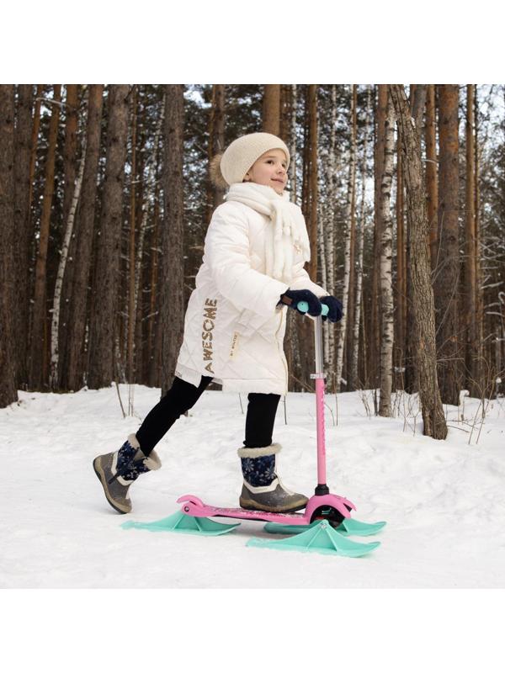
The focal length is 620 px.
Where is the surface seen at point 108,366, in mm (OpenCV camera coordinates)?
(-2688, 556, 11617)

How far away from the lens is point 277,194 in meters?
3.38

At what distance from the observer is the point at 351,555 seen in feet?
8.90

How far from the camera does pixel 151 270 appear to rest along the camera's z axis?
23156 mm

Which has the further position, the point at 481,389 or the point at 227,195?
the point at 481,389

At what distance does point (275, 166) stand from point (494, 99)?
14545 mm

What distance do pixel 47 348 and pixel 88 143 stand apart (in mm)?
12138

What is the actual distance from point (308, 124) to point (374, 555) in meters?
15.7

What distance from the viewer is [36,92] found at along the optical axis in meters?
16.0

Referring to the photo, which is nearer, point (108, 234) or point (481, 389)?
point (481, 389)

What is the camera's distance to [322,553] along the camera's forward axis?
2.73 metres

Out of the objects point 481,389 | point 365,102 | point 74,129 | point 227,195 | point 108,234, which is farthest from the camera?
point 365,102

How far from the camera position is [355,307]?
19.9 meters

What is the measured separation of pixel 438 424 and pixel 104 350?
299 inches

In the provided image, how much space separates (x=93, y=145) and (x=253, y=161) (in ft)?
35.2

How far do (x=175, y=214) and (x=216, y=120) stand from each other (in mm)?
4835

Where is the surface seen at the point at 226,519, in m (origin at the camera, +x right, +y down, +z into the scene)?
(-0.15, 1.06, 3.62)

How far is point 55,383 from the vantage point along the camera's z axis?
44.6 feet

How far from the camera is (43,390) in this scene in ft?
41.7

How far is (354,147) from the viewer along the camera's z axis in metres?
16.4

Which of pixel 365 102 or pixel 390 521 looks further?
pixel 365 102

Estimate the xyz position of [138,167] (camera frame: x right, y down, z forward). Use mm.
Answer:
(-3576, -5292, 19562)

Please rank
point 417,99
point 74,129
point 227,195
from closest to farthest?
point 227,195 → point 417,99 → point 74,129
